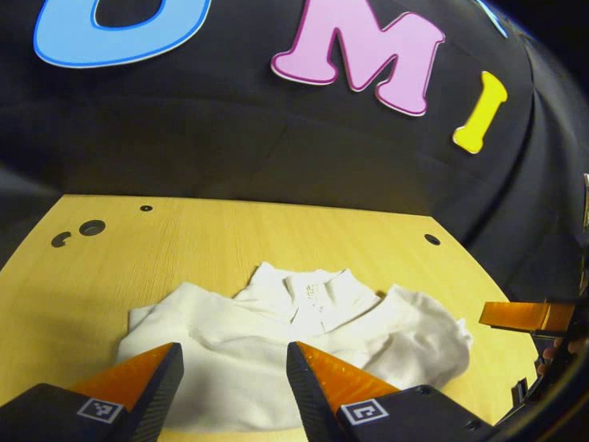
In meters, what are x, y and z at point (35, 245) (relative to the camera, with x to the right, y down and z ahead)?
(-0.461, 0.044, 0.283)

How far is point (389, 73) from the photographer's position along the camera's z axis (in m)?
0.321

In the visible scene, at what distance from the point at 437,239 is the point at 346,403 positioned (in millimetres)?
715

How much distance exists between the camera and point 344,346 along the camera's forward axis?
1.031 ft

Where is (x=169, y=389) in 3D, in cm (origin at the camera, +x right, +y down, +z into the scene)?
(-5.5, 9.4, 8.8)

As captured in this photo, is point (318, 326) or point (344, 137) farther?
point (344, 137)

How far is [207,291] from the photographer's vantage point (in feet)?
1.046

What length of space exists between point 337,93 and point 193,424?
0.508 m

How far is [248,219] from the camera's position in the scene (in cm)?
51.9

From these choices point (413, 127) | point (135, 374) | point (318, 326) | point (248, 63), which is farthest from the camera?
point (413, 127)

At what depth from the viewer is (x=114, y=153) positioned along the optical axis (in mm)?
359

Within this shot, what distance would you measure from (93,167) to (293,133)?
38.1 cm

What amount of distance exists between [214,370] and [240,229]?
1.021ft

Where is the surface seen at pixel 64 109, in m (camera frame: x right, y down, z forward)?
(-0.344, -0.216, 0.244)

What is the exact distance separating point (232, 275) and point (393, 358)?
287mm

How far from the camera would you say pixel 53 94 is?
0.211 m

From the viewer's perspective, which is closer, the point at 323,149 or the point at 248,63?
the point at 248,63

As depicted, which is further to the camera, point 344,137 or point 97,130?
point 344,137

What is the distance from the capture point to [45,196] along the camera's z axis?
35.8cm

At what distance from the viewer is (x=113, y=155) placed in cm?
36.0

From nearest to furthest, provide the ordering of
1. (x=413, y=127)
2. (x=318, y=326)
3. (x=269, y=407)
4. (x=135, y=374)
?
(x=135, y=374), (x=269, y=407), (x=318, y=326), (x=413, y=127)

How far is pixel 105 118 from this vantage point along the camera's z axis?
29.3 cm

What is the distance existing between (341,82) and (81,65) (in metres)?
0.367
